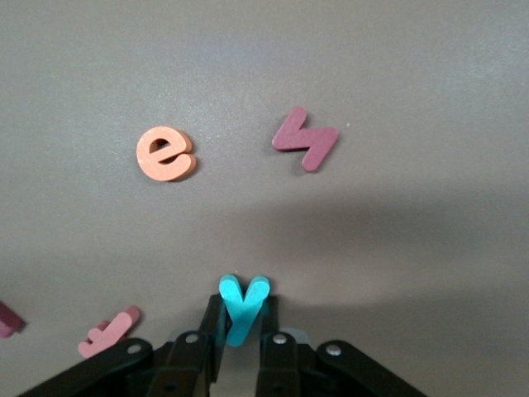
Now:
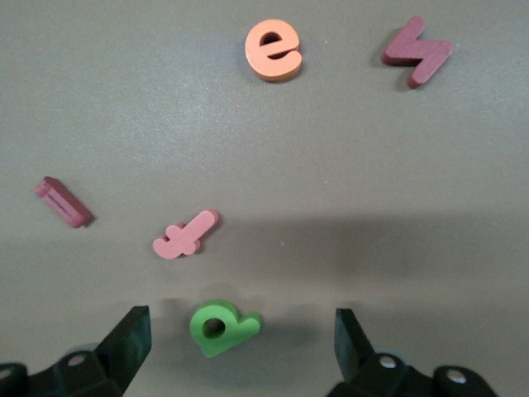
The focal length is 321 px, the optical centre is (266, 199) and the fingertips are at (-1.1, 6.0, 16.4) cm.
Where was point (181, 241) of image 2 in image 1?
[103, 342]
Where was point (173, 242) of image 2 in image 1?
[95, 344]
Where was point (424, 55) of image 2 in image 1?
[310, 143]
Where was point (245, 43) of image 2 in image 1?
[136, 151]
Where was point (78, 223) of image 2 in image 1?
[6, 334]
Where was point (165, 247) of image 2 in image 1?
[89, 349]
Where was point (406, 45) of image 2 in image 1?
[290, 136]
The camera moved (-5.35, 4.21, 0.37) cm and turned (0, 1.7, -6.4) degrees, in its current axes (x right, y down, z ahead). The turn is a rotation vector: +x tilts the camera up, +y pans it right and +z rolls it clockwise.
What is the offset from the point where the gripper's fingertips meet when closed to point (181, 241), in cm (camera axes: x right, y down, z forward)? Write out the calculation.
In image 1: (103, 342)
Lens distortion: small
Corrected for the turn = (103, 342) rotated by (0, -1.7, 6.4) degrees = (76, 324)
Parallax in x = 76 - 181 = -105 px
Pixels from centre = 76 - 266 = -190 px
Depth = (focal length * move right - pixels from centre * move ahead) / parallax = (321 * (-5.35) - (-190) * 0.37) / (-105) = (-1717.35 - (-70.3)) / (-105) = -1647.05 / (-105) = 15.7 cm
Right of the camera = (x - centre x) * depth / focal length = (181 - 266) * 15.7 / 321 = -4.2 cm
Down from the camera = (y - centre y) * depth / focal length = (241 - 199) * 15.7 / 321 = 2.1 cm
From the fingertips = (right, down, depth) - fingertips = (-4.2, 2.1, 15.7) - (-1.1, 6.0, 16.4) = (-3.1, -3.9, -0.7) cm
Between the fingers? no
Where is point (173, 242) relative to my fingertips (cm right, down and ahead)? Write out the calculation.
In image 1: (95, 344)
Lens distortion: small
Corrected for the turn = (95, 344) rotated by (0, -1.7, 6.4) degrees = (67, 326)
Parallax in x = 67 - 173 = -106 px
Pixels from centre = 67 - 266 = -199 px
Depth = (focal length * move right - pixels from centre * move ahead) / parallax = (321 * (-5.35) - (-199) * 0.37) / (-106) = (-1717.35 - (-73.63)) / (-106) = -1643.72 / (-106) = 15.5 cm
Right of the camera = (x - centre x) * depth / focal length = (173 - 266) * 15.5 / 321 = -4.5 cm
Down from the camera = (y - centre y) * depth / focal length = (242 - 199) * 15.5 / 321 = 2.1 cm
From the fingertips = (right, down, depth) - fingertips = (-4.5, 2.1, 15.5) - (-1.1, 6.0, 16.4) = (-3.4, -3.9, -0.9) cm
Between the fingers? no
